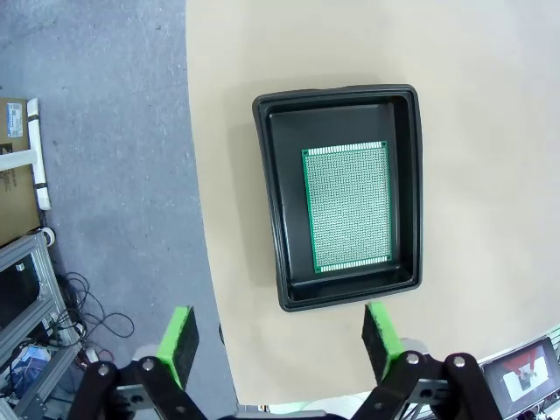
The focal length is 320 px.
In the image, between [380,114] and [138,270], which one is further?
[138,270]

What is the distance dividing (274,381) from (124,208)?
105.7 centimetres

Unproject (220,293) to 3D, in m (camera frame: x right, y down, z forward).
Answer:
(-0.060, 0.081, 0.310)

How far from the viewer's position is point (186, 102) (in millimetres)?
1075

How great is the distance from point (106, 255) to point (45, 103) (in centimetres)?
72.9

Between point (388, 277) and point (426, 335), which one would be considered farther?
point (426, 335)

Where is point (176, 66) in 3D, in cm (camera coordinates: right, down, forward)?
(-38.6, -54.8, 103.7)

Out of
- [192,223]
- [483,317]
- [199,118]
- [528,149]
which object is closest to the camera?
[199,118]

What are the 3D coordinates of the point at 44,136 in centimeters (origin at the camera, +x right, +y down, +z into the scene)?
(-102.2, -33.2, 106.0)

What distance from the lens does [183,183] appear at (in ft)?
3.79

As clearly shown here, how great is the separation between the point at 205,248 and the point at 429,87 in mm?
1087

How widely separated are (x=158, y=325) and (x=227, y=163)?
4.231ft

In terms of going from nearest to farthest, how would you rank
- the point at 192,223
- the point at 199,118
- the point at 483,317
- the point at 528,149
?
1. the point at 199,118
2. the point at 528,149
3. the point at 483,317
4. the point at 192,223

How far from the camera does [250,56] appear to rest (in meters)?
0.25

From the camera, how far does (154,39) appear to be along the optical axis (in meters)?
1.00

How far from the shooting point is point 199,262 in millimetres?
1241

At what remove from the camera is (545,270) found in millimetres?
334

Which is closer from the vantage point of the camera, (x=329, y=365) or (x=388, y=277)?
(x=388, y=277)

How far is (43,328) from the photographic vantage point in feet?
3.38

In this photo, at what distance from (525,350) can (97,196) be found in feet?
5.05

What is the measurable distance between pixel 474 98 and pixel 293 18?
199 mm

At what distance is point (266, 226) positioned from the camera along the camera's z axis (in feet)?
0.96

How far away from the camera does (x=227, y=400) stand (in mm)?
1472
